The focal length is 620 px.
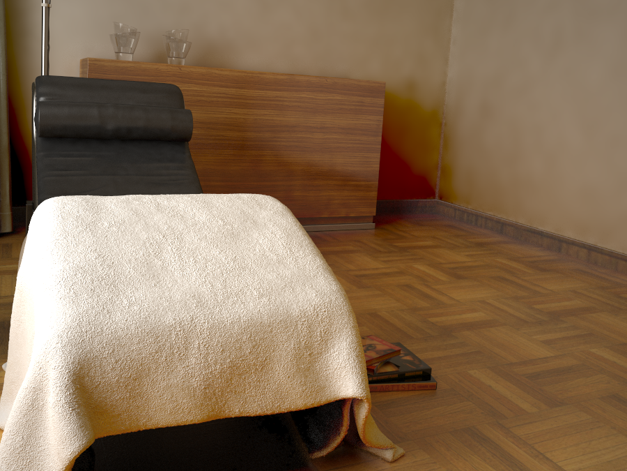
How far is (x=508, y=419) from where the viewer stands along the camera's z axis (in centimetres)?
163

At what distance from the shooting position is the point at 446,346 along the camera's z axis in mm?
2069

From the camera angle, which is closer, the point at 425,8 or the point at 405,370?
the point at 405,370

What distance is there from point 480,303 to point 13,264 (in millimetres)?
1945

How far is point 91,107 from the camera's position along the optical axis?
2.24 meters

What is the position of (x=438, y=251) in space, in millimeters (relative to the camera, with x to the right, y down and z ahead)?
(674, 84, 3338)

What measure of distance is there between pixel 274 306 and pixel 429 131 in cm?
332

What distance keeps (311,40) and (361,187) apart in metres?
1.00

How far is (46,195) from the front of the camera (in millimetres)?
2050

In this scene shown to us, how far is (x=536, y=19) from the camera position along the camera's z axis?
3529 millimetres

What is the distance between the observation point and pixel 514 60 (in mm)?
3709

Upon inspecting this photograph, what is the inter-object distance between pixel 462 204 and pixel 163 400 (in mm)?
3409

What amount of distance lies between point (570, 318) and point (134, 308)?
1836 millimetres

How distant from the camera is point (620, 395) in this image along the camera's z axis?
1.80m

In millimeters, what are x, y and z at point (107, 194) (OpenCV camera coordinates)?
(-715, -143, 2139)

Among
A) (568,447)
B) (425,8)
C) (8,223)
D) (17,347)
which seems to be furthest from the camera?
(425,8)

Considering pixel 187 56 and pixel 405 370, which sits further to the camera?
pixel 187 56

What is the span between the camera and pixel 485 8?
3.90 metres

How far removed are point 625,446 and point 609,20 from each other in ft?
7.79

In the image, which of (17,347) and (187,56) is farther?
(187,56)

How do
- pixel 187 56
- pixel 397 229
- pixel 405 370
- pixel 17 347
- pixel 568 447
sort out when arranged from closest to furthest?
1. pixel 17 347
2. pixel 568 447
3. pixel 405 370
4. pixel 187 56
5. pixel 397 229

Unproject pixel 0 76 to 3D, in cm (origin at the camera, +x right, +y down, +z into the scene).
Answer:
(-150, -76, 290)

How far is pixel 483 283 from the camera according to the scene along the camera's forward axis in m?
2.80
